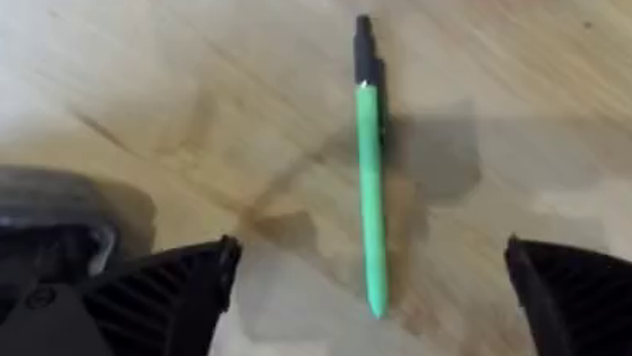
In this picture, how far from the camera is the spot at column 77, row 80?
Approx. 12.5 inches
Tell me the distance from the camera to the spot at column 322, row 43.
Approx. 12.2 inches
Please estimate how far the spot at column 322, row 43 lies from the spot at column 363, row 69.
Approx. 1.0 inches
Could you estimate how far the spot at column 598, row 185 is from the camera?
Approx. 11.9 inches
how far the spot at column 77, row 80 from the spot at column 317, row 304
Approx. 6.6 inches
is the spot at column 317, row 304 closer than 20 inches to the camera
(yes/no)
Yes
